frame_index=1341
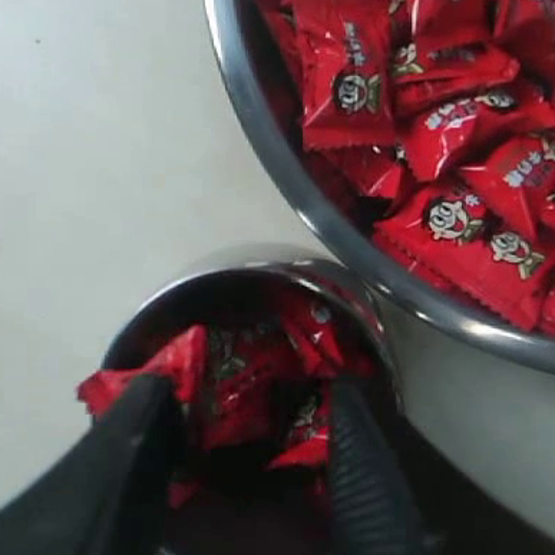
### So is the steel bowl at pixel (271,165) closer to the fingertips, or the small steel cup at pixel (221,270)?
small steel cup

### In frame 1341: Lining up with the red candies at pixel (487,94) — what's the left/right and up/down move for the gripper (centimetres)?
right 6.6; up 4.0

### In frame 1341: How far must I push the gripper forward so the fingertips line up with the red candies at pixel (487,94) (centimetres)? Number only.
9.7

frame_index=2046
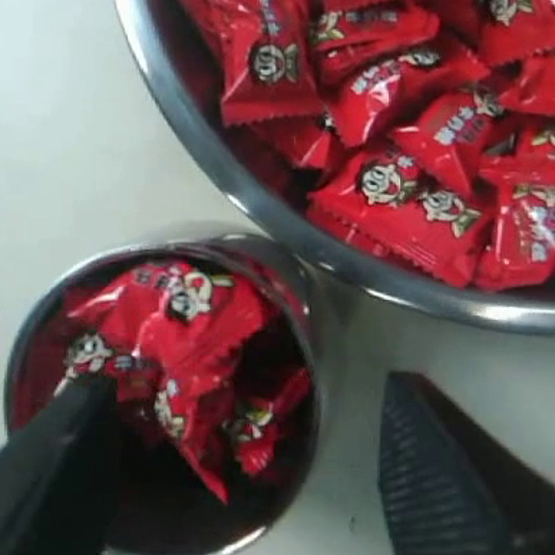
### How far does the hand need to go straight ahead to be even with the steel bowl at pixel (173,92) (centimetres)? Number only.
8.4

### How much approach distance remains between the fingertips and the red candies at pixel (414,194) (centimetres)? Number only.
8.2

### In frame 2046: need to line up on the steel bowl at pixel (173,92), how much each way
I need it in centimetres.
left 1.9; up 4.2

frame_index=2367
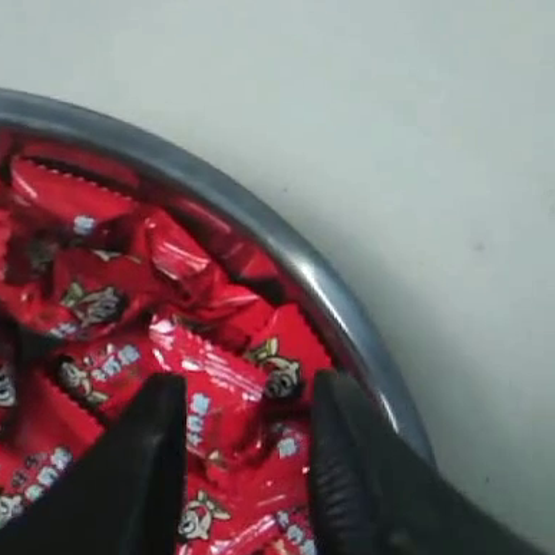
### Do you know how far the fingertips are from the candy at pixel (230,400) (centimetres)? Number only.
3.7

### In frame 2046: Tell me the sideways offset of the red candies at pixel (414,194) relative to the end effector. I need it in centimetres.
right 4.5

